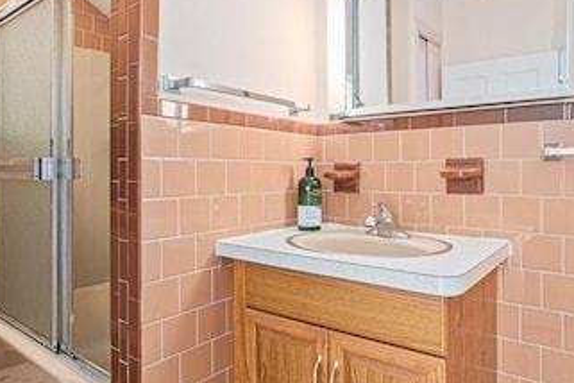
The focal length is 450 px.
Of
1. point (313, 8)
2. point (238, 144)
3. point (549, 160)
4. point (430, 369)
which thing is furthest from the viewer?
point (313, 8)

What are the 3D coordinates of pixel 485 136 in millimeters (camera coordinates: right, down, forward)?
(609, -168, 1307)

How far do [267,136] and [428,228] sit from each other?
2.05 ft

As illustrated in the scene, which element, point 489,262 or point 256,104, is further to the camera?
point 256,104

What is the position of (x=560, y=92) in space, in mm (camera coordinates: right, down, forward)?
(763, -277, 1168)

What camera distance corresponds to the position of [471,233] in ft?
4.43

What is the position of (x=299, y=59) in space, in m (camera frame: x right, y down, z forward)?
(0.05, -0.50, 1.67)

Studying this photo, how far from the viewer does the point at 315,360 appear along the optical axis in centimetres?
120

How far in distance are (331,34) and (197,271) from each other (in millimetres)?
981

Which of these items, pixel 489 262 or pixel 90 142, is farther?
pixel 90 142

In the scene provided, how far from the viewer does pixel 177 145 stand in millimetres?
1256

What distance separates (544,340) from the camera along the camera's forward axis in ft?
4.05

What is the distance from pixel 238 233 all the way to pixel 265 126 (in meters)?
0.38

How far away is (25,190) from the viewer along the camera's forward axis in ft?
6.81

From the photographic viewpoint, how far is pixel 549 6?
1.21 meters

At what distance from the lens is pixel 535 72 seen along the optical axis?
124 cm

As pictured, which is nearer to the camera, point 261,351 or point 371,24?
point 261,351

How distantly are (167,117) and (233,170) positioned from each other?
0.93 feet

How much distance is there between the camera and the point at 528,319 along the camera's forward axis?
4.12 feet

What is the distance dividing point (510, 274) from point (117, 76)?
1.24m

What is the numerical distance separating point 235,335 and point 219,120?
25.8 inches

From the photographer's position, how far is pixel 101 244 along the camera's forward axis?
6.06 feet

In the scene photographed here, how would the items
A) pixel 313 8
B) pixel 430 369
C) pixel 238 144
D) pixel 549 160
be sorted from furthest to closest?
pixel 313 8 → pixel 238 144 → pixel 549 160 → pixel 430 369
